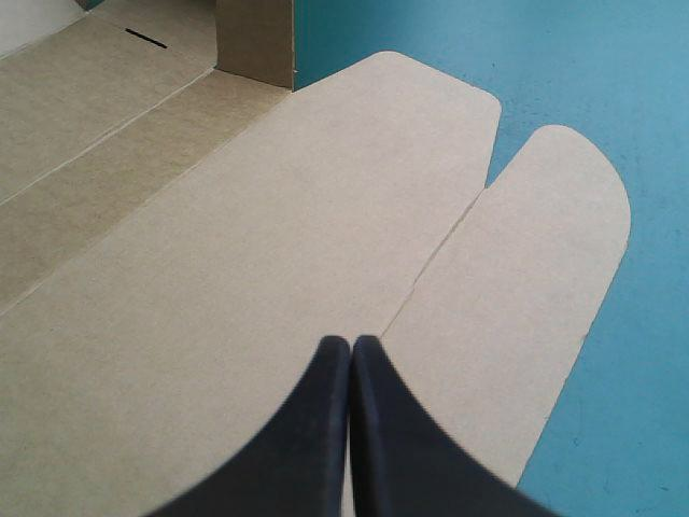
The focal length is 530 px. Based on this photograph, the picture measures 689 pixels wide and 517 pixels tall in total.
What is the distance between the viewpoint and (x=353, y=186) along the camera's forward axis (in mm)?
390

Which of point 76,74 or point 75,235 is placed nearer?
point 75,235

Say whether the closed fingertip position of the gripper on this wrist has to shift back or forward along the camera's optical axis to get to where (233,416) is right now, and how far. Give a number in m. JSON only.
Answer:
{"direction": "forward", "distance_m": 0.154}

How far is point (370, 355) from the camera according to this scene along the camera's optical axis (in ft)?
0.35

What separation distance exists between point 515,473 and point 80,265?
0.917 ft

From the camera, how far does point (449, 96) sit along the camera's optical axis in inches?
18.28

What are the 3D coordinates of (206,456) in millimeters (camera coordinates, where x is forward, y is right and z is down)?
(263, -67, 109)

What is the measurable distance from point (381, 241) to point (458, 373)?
0.10 metres

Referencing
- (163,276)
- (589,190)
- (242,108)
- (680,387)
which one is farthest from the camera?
(242,108)

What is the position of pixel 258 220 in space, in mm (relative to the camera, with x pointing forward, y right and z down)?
(367, -58, -9)

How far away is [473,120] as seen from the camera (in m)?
0.44

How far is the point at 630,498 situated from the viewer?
0.25m

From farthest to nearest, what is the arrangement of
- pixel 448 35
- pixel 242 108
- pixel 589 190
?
1. pixel 448 35
2. pixel 242 108
3. pixel 589 190

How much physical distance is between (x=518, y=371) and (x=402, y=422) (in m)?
0.23

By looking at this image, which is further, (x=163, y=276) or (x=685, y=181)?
(x=685, y=181)

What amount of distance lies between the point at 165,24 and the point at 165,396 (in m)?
0.41

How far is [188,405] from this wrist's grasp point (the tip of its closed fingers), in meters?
0.19

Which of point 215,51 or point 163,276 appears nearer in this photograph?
point 163,276

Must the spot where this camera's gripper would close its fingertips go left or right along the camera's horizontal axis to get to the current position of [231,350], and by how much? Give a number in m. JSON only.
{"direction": "left", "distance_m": 0.064}

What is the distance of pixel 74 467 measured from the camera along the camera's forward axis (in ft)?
0.85

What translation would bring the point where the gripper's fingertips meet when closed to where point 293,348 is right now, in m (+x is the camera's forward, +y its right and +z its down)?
(0.179, -0.030, 0.033)

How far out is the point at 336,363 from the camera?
4.04 inches

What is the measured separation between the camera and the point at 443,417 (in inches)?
10.88

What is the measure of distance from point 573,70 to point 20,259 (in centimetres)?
47.3

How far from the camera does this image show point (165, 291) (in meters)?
0.33

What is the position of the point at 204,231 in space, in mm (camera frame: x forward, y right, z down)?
(360, -94, -2)

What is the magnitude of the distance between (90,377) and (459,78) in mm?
379
